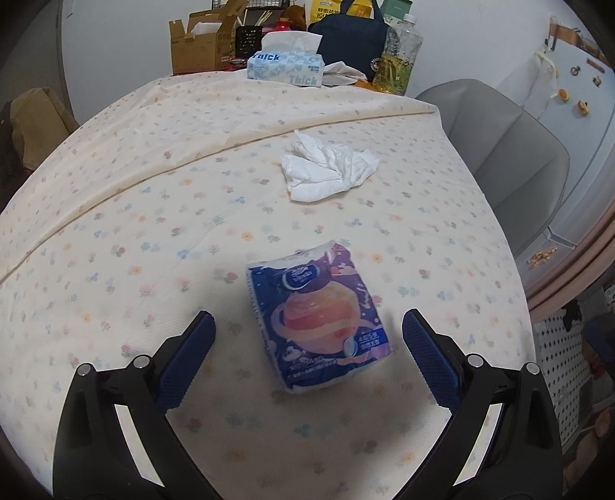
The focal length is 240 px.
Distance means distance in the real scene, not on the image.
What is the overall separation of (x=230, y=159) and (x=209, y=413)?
198 mm

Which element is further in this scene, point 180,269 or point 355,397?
point 180,269

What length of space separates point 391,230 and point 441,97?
1.850 feet

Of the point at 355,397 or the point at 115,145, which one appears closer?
the point at 355,397

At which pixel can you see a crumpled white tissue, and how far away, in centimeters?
(327, 171), 18.2 centimeters

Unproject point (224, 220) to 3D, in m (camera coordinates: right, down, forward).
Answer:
(-0.057, -0.018, 0.157)

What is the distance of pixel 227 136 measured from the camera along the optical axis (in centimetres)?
20.3

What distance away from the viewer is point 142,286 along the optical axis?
11.7cm

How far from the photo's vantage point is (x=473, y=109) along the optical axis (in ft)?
1.413

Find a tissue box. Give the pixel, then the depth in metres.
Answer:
[286,67], 0.323 metres

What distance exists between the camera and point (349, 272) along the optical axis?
12.0 centimetres

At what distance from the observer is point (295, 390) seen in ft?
0.293

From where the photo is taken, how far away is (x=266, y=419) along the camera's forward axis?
3.54 inches

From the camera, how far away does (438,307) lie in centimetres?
14.0

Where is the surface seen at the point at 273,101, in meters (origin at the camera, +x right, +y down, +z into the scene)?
(-0.049, -0.207, 0.292)

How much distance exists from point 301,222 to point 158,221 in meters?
0.106

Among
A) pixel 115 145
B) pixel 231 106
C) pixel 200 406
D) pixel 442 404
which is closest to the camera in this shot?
pixel 442 404

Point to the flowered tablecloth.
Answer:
(115, 250)

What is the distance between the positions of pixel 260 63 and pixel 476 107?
1.781 feet

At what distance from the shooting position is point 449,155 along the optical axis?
301 mm
